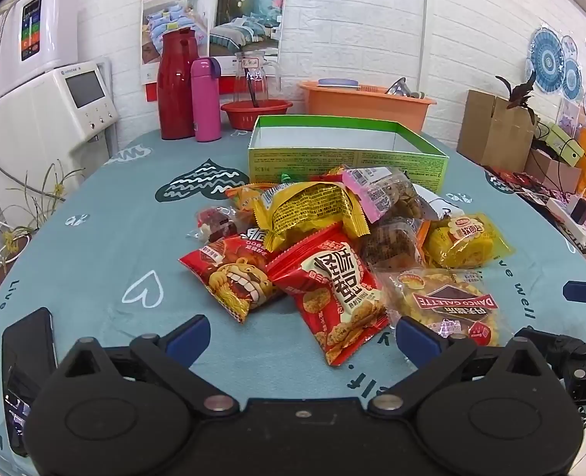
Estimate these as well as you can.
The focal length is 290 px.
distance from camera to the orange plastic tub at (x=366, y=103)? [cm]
About 52.6 cm
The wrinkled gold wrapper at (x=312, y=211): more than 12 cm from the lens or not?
Yes
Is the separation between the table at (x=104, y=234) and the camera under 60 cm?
Yes
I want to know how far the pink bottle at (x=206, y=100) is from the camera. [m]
About 0.532 m
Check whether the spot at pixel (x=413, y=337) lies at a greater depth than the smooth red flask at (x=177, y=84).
No
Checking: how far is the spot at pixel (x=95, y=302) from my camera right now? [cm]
About 20.9 cm
